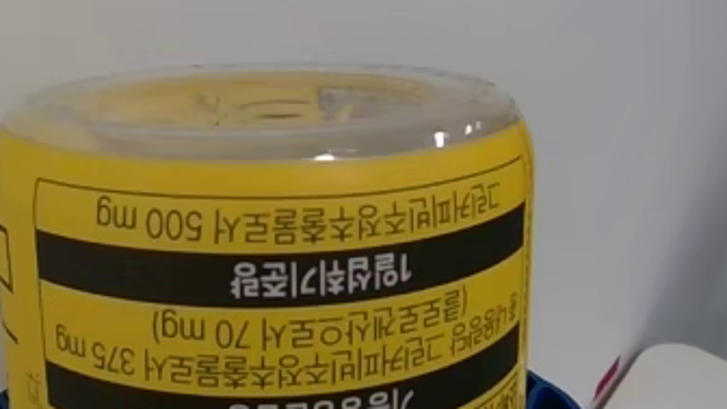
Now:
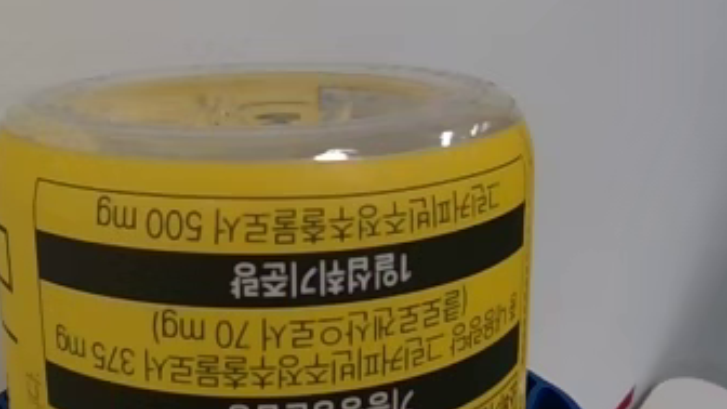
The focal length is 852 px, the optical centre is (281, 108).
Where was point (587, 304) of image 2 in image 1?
[564, 299]
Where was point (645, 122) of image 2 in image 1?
[614, 126]
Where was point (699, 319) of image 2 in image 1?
[681, 287]
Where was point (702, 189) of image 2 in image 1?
[676, 172]
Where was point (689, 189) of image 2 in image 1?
[663, 175]
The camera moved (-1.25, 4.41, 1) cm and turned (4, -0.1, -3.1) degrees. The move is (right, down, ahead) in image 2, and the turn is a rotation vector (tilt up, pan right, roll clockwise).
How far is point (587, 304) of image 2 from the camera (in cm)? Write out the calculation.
Same point in image 1: (564, 299)
Lens distortion: small
Corrected for the turn = (564, 299) rotated by (-4, 0.1, 3.1) degrees = (558, 378)
Shift in y = 378 - 304 = 74 px
Pixels from centre = 378 - 108 = 270 px
Depth = (focal length × move down - pixels from centre × move ahead) / shift = (852 × 4.41 - 270 × 1) / 74 = (3757.32 - 270) / 74 = 3487.32 / 74 = 47.1 cm
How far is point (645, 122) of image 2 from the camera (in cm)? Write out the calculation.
Same point in image 1: (614, 126)
Lens distortion: small
Corrected for the turn = (614, 126) rotated by (-4, 0.1, 3.1) degrees = (614, 204)
Shift in y = 204 - 122 = 82 px
Pixels from centre = 204 - 108 = 96 px
Depth = (focal length × move down - pixels from centre × move ahead) / shift = (852 × 4.41 - 96 × 1) / 82 = (3757.32 - 96) / 82 = 3661.32 / 82 = 44.7 cm
